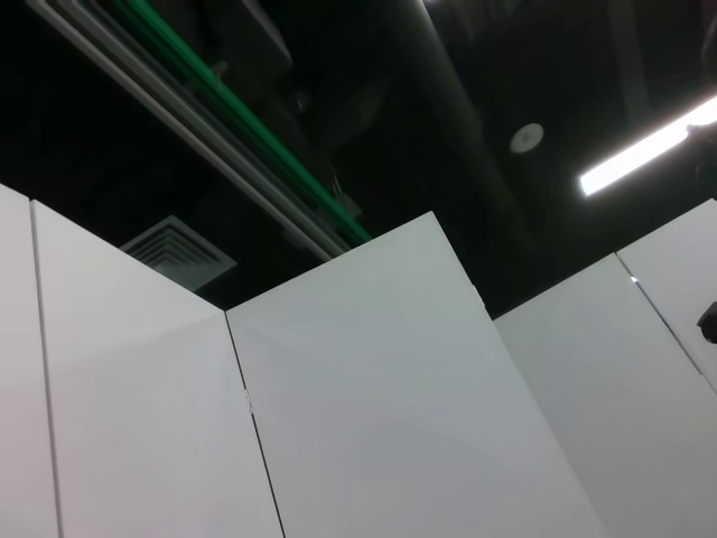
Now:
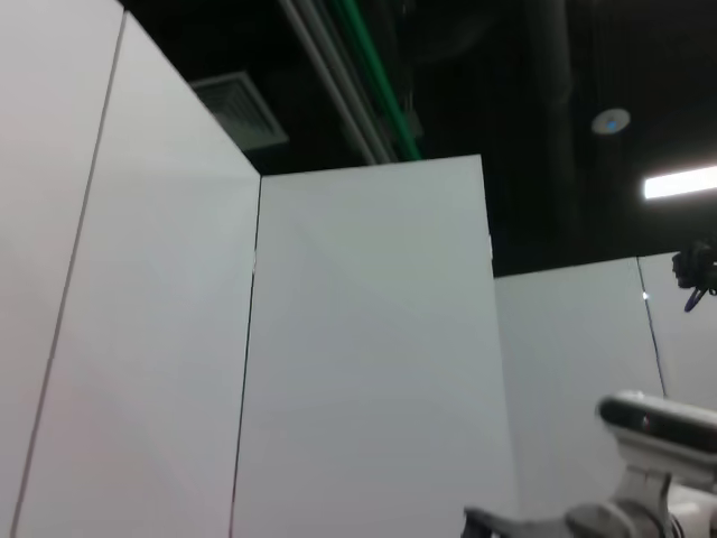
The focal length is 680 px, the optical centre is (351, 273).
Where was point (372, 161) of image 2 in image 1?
[326, 256]
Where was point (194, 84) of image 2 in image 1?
[127, 246]
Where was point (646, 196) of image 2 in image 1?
[587, 193]
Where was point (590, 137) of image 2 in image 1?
[513, 159]
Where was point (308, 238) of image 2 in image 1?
[294, 354]
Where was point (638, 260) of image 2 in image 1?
[616, 254]
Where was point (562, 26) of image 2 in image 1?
[450, 70]
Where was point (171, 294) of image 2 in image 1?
[174, 471]
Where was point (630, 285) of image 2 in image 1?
[620, 279]
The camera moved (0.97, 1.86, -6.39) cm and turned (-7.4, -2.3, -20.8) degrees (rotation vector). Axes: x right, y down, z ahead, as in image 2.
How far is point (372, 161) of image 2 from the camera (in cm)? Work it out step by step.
In image 1: (326, 256)
Lens distortion: small
Corrected for the turn = (326, 256) rotated by (7.4, 2.3, 20.8) degrees = (376, 166)
Parallax in y = 166 - 161 = 5 px, too small to triangulate
Estimated depth: about 321.6 cm
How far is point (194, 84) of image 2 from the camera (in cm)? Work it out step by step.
In image 1: (127, 246)
Lens distortion: small
Corrected for the turn = (127, 246) rotated by (7.4, 2.3, 20.8) degrees = (192, 86)
Parallax in x = 192 - 194 = -2 px, too small to triangulate
Estimated depth: about 298.5 cm
